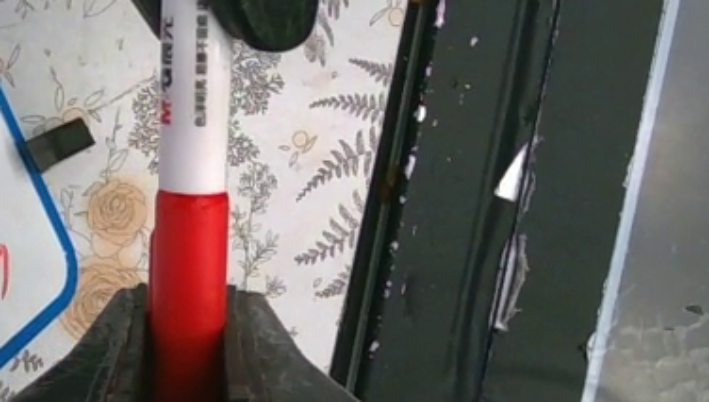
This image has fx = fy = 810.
Operator: In this image, is point (276, 248) over 27 centimetres away from the camera? Reply YES or NO.
Robot: YES.
Operator: In this image, is point (511, 344) over 80 centimetres away from the camera? Reply YES or NO.
Robot: NO.
Operator: In this image, is point (474, 251) over 20 centimetres away from the camera? Reply YES or NO.
Robot: YES.
Operator: In this image, is point (25, 270) over 10 centimetres away from the camera? Reply YES or NO.
Robot: YES.
Operator: In this image, is point (532, 353) over 80 centimetres away from the camera? Reply YES or NO.
Robot: NO.
Operator: In this image, is point (696, 378) over 70 centimetres away from the camera? Reply YES or NO.
Robot: NO.
Operator: Find the real distance, not the image one, between point (511, 344) and point (474, 251).
Robot: 5 centimetres.
